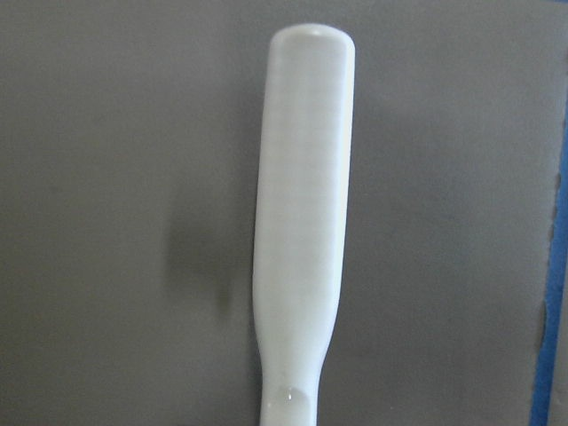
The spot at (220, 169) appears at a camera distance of 0.238 m.
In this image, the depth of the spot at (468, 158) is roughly 0.236 m.
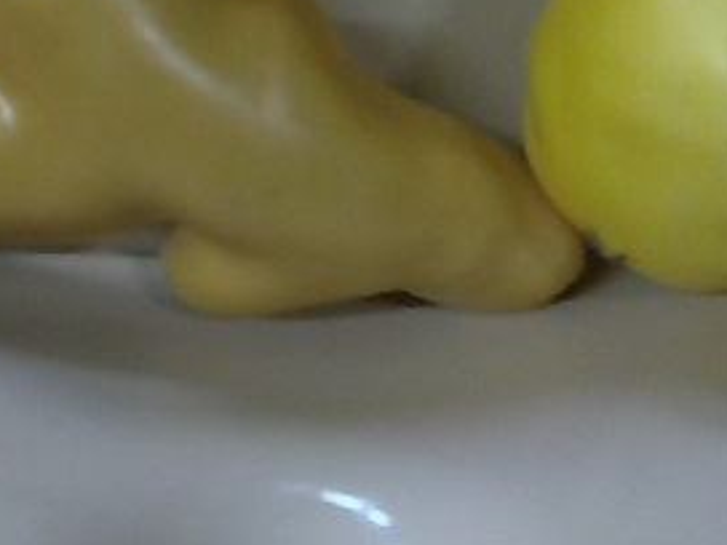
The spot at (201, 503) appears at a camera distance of 0.128 m.
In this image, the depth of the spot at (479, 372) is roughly 0.146 m.
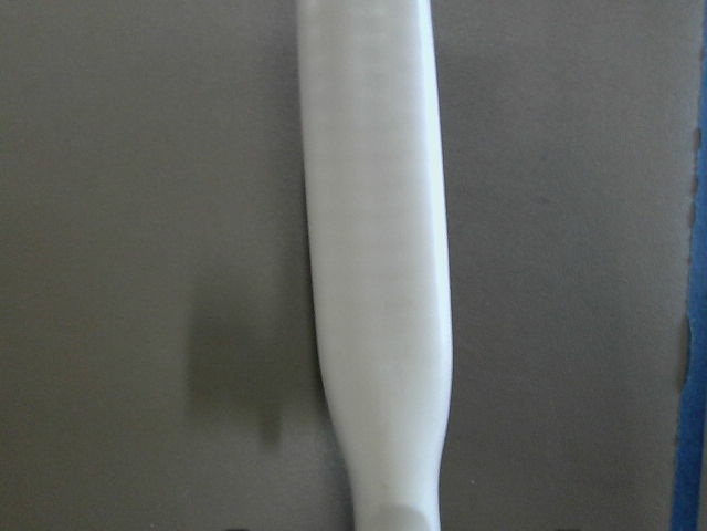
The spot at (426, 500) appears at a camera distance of 0.159 m.
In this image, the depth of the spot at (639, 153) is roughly 0.202 m.
